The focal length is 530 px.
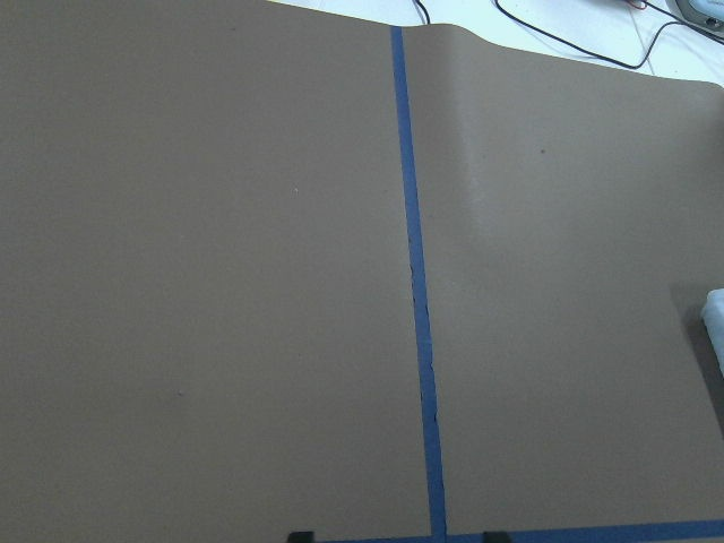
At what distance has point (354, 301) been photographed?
0.34m

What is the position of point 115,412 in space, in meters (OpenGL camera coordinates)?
(-0.128, -0.072, -0.273)

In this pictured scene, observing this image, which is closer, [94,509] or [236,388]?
[94,509]

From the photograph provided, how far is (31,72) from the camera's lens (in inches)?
13.61

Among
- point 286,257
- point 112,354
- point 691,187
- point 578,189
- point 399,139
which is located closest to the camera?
point 112,354

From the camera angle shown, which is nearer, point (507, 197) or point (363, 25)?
point (507, 197)

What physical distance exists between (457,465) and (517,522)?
46mm

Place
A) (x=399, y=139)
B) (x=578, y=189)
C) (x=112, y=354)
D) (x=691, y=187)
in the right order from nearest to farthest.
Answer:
(x=112, y=354)
(x=399, y=139)
(x=578, y=189)
(x=691, y=187)

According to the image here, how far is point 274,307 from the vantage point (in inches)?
12.57

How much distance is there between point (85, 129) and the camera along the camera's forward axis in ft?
1.11

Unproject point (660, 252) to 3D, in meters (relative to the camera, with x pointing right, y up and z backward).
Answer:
(0.238, 0.017, -0.420)

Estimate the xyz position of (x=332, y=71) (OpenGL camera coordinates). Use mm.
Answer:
(-24, 159, -413)

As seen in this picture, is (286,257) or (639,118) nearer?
(286,257)

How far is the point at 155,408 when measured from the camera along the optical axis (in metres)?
0.28

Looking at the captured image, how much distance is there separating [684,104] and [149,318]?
1.710ft

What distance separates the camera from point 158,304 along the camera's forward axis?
303 millimetres

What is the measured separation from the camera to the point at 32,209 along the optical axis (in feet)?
1.01

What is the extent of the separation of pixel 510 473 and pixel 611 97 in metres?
0.36

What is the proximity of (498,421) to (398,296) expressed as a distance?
0.10 metres

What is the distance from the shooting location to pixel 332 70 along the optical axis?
16.29 inches

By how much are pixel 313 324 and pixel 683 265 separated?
0.31m

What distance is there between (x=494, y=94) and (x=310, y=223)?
0.21 meters

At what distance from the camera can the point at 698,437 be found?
35.6 cm
